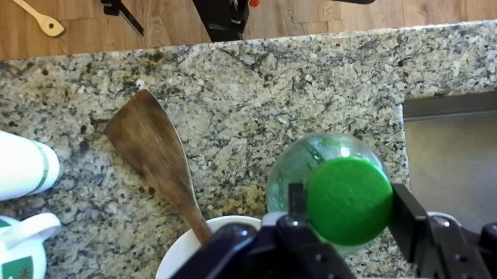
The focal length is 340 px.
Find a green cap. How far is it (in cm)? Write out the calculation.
Position in the image: (347, 184)
Edges: (349, 157), (349, 245)
Size in pixels = 245 − 157 = 88 px
Real size ≈ 4.2 cm
Distance = focal length × real size / size in pixels = 340 × 4.2 / 88 = 16.2 cm
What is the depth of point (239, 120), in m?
0.416
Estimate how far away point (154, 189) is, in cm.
41.1
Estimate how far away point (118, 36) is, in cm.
131.8
